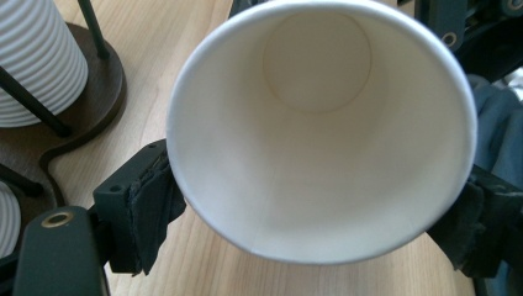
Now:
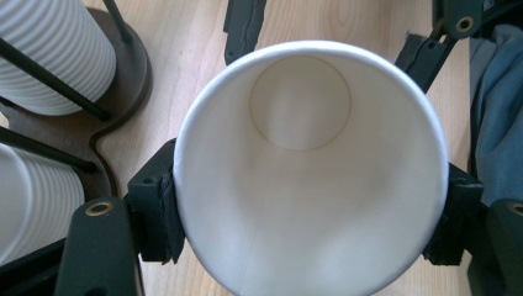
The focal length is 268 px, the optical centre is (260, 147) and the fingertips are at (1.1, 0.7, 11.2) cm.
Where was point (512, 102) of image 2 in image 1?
[490, 142]
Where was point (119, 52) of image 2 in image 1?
[92, 67]
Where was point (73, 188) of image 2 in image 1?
[7, 213]
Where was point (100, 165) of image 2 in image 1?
[49, 188]
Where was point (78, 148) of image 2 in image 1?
[24, 166]
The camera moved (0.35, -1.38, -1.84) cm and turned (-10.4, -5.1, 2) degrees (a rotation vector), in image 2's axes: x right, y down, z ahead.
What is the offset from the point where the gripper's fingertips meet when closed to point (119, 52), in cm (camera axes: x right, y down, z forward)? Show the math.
In image 1: (92, 67)
Lens distortion: small
Without the rotation = (92, 67) rotated by (10.4, 5.1, -2) degrees = (110, 22)
Parallax in y = 22 − 52 = -30 px
Pixels from centre = 22 − 147 = -125 px
Depth = (focal length × move down − pixels from centre × move ahead) ÷ parallax = (268 × (-1.38) − (-125) × (-1.84)) ÷ (-30) = (-369.84 − 230) ÷ (-30) = -599.84 ÷ (-30) = 20.0 cm
Right of the camera = (x − centre x) × depth ÷ focal length = (119 − 260) × 20.0 ÷ 268 = -10.5 cm
Down from the camera = (y − centre y) × depth ÷ focal length = (52 − 147) × 20.0 ÷ 268 = -7.1 cm
Offset = (right, down, depth) − fingertips = (-10.5, -7.1, 20.0) − (1.1, 0.7, 11.2) = (-11.6, -7.8, 8.8) cm
Between the fingers? no
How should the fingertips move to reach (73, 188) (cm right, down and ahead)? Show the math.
In image 1: (7, 213)
Lens distortion: small
Without the rotation = (7, 213) rotated by (10.4, 5.1, -2) degrees = (56, 168)
Parallax in y = 168 − 188 = -20 px
Pixels from centre = 168 − 147 = 21 px
Depth = (focal length × move down − pixels from centre × move ahead) ÷ parallax = (268 × (-1.38) − 21 × (-1.84)) ÷ (-20) = (-369.84 − (-38.64)) ÷ (-20) = -331.2 ÷ (-20) = 16.6 cm
Right of the camera = (x − centre x) × depth ÷ focal length = (73 − 260) × 16.6 ÷ 268 = -11.6 cm
Down from the camera = (y − centre y) × depth ÷ focal length = (188 − 147) × 16.6 ÷ 268 = 2.5 cm
Offset = (right, down, depth) − fingertips = (-11.6, 2.5, 16.6) − (1.1, 0.7, 11.2) = (-12.7, 1.8, 5.4) cm
Between the fingers? no
